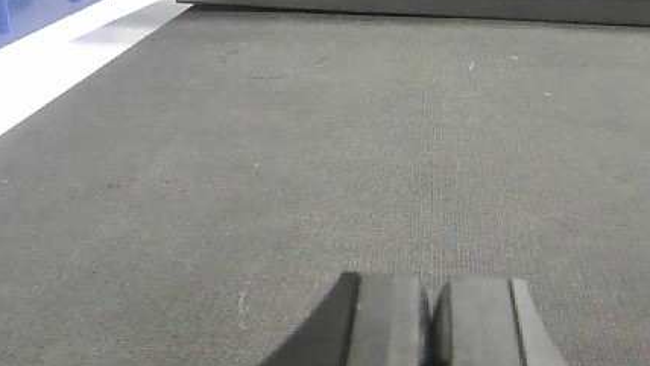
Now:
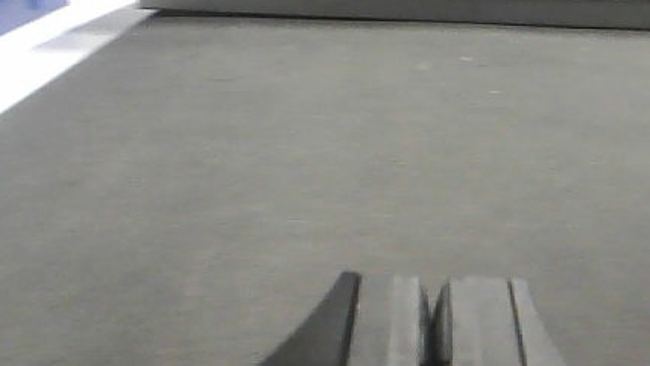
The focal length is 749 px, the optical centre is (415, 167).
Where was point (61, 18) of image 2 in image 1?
[100, 12]
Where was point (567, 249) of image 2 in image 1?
[636, 268]
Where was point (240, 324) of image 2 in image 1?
hidden
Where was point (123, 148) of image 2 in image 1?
[165, 148]
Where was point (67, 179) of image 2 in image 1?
[108, 181]
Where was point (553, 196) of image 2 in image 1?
[616, 208]
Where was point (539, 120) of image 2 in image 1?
[595, 124]
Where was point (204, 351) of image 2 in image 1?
out of view
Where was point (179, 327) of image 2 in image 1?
[227, 346]
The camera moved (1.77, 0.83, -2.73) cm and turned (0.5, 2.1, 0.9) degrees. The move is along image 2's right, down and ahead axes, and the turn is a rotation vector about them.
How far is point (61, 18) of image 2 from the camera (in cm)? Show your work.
Match in image 1: (100, 12)
Lens distortion: small
Without the rotation = (100, 12) rotated by (-0.5, -2.1, -0.9) degrees = (65, 22)
Parallax in x = 65 − 61 = 4 px, too small to triangulate
Depth by eye ≈ 110.1 cm
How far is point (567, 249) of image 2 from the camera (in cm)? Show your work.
Match in image 1: (636, 268)
Lens distortion: small
Without the rotation = (636, 268) rotated by (-0.5, -2.1, -0.9) degrees = (608, 270)
Parallax in x = 608 − 567 = 41 px
Pixels from centre = 608 − 415 = 193 px
Depth = (focal length × move right − pixels from centre × move ahead) / parallax = (749 × 1.77 − 193 × (-2.73)) / 41 = (1325.73 − (-526.89)) / 41 = 1852.62 / 41 = 45.2 cm
